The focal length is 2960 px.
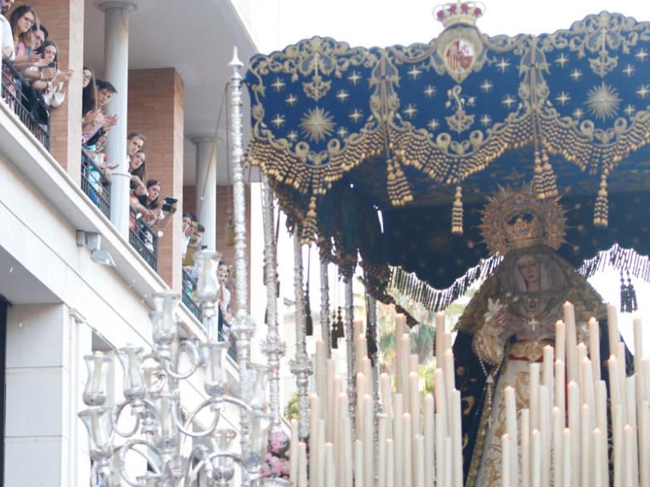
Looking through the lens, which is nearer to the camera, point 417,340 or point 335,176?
point 335,176

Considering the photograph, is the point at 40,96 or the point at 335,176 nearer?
the point at 335,176

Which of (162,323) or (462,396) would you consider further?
(462,396)

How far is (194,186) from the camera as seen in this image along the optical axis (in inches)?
1420

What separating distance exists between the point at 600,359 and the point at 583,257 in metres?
1.66

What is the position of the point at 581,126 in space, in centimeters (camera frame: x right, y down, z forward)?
(130, -60, 1508)

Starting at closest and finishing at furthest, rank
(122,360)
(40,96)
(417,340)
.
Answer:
1. (122,360)
2. (40,96)
3. (417,340)

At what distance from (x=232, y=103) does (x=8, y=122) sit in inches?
166

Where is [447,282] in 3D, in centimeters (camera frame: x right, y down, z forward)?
(76, 24, 1848)

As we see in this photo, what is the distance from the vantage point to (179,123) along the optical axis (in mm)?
29576

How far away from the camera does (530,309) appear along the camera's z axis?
16.8m

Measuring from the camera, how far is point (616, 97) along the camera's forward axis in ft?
49.2

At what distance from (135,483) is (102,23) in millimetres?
14574

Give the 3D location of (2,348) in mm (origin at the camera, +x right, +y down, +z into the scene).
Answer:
(-2422, 791, 22288)

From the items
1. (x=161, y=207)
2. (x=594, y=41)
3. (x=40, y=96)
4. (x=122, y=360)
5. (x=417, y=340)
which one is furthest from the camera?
(x=417, y=340)

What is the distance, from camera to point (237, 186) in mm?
15604

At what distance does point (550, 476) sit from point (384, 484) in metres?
1.71

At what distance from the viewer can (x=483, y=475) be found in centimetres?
1642

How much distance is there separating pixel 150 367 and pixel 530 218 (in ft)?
13.6

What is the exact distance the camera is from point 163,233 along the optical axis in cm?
2861

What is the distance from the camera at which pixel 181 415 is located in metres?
13.7

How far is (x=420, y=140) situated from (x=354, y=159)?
36cm

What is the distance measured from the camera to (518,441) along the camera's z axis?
16589 mm
